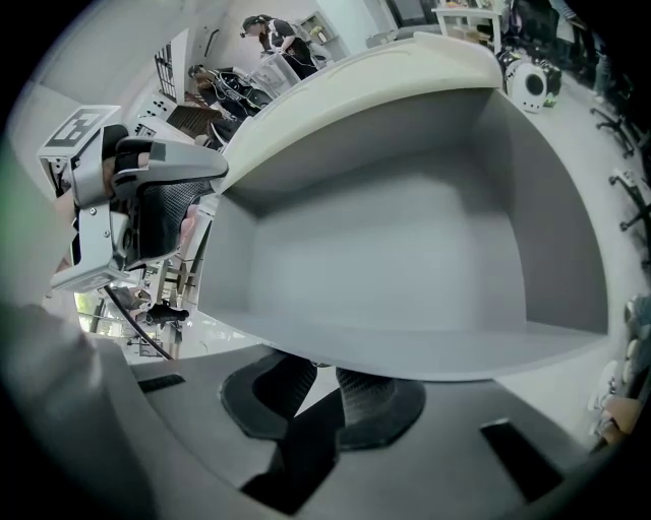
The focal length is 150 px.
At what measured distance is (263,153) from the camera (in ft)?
0.33

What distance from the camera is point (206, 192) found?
0.450 feet

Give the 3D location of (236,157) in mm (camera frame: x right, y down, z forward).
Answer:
(-91, -100, 122)

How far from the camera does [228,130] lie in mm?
1300

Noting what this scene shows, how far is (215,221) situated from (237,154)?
0.07m

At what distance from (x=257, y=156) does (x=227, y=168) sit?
0.166 ft

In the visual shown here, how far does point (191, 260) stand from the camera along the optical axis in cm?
212.1

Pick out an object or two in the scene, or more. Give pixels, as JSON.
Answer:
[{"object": "empty grey drawer", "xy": [408, 254]}]

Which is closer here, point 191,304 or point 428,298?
point 428,298

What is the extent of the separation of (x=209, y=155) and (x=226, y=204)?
5.7 centimetres

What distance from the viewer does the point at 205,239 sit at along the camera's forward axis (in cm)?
219.4

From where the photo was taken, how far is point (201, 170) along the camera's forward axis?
0.329 ft

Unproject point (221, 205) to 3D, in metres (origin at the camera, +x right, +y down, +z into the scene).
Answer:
(-0.118, -0.059, 0.145)

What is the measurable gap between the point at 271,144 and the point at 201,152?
0.07 metres

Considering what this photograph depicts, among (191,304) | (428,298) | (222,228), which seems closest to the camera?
(428,298)

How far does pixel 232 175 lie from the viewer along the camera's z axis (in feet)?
0.39

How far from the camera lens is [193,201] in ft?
0.41
